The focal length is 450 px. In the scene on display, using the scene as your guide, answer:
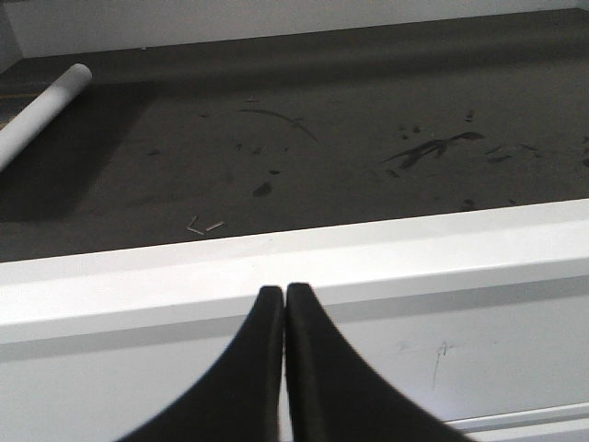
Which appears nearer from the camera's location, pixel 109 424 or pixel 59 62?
pixel 109 424

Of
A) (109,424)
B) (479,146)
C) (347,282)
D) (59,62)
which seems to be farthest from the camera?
(59,62)

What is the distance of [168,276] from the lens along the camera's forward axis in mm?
338

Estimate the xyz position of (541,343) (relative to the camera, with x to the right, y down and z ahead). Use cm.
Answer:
(22.1, 12.2, 39.2)

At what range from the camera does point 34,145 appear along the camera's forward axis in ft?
1.965

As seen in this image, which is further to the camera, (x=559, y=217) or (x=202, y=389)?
(x=559, y=217)

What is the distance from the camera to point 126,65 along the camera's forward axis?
0.872 metres

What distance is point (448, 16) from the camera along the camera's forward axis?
0.992 m

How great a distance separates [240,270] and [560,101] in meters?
0.482

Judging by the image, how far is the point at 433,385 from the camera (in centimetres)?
40.9

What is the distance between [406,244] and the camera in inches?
13.66

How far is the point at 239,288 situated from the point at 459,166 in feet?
0.878

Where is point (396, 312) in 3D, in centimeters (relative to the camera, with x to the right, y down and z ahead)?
(8.9, 8.8, 35.7)

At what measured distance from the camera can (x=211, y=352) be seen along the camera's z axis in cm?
36.1

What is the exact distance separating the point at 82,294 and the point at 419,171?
1.064 ft

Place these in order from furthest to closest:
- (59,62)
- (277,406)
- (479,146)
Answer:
1. (59,62)
2. (479,146)
3. (277,406)

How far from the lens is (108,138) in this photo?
598 millimetres

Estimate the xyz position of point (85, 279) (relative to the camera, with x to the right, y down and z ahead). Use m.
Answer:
(-0.147, 0.059, 0.342)

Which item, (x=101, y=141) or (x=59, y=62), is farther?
(x=59, y=62)

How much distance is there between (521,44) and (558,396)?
606 mm

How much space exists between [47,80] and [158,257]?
64.5cm

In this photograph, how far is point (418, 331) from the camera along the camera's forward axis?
37.1 cm

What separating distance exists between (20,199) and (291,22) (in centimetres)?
68.7
